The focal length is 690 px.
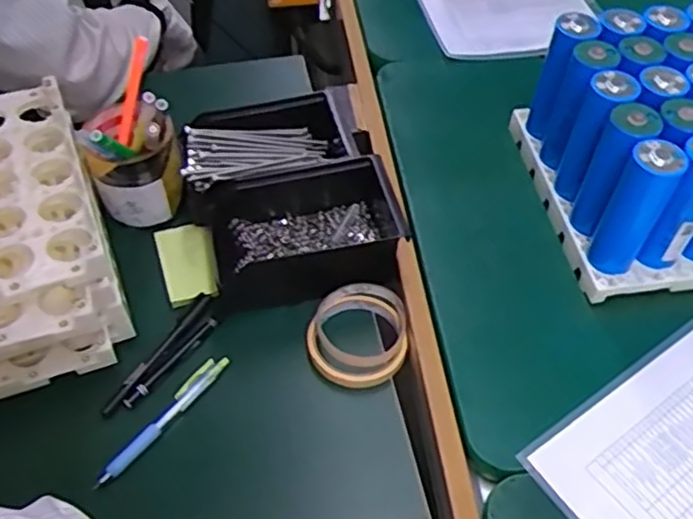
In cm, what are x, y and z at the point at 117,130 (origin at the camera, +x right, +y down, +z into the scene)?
(-23.6, -13.3, 71.0)

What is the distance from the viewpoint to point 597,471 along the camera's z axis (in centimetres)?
51.6

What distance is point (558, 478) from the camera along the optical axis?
515 mm

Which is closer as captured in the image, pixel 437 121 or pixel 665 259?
pixel 665 259

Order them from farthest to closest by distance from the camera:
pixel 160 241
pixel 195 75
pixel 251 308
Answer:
pixel 195 75, pixel 160 241, pixel 251 308

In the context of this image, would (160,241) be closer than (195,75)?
Yes

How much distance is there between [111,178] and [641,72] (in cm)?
48.3

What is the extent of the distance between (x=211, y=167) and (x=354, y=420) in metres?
0.30

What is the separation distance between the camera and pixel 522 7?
0.94 metres

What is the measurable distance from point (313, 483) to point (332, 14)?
2.121 feet

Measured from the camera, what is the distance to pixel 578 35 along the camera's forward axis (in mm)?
613

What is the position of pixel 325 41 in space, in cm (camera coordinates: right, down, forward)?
(-3.1, -32.3, 102.1)

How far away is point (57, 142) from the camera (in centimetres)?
60.3

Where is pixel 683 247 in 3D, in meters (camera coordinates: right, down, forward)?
(0.287, -0.010, 0.587)

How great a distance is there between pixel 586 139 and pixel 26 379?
0.51m

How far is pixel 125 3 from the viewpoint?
3.039ft

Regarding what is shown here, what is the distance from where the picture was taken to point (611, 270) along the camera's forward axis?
602 mm

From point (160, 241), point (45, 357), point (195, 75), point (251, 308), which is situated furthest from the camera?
point (195, 75)

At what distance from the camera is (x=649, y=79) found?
573 millimetres

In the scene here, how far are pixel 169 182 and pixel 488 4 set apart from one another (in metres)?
0.52

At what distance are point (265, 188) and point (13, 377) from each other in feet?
0.91

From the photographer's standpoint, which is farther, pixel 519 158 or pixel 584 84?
pixel 519 158

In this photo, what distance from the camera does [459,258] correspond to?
25.59 inches
